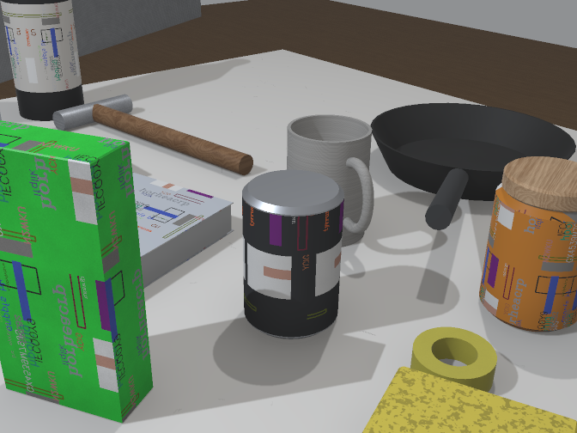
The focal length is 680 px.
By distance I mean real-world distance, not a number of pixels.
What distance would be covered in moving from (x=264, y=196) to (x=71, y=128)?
532 mm

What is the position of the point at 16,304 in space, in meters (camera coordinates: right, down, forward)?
(-0.164, 0.053, 0.416)

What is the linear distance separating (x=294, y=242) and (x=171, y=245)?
0.160 meters

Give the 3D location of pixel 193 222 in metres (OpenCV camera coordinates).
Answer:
(-0.085, 0.006, 0.609)

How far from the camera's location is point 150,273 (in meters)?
0.573

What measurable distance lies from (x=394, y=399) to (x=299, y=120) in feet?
1.052

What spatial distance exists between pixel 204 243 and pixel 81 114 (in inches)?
15.06

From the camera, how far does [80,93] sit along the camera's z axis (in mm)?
967

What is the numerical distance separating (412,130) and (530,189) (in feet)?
1.392

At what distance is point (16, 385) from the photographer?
0.450m

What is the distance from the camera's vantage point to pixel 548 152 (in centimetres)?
81.6

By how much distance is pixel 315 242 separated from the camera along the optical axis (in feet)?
1.541

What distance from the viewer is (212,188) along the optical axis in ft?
2.464

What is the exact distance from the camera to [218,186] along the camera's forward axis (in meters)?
0.758

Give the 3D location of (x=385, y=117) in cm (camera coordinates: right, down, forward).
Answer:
(12.3, -12.7, 85.7)

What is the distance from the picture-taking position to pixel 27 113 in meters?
0.946

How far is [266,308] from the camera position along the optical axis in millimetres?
496

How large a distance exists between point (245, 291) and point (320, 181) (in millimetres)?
101
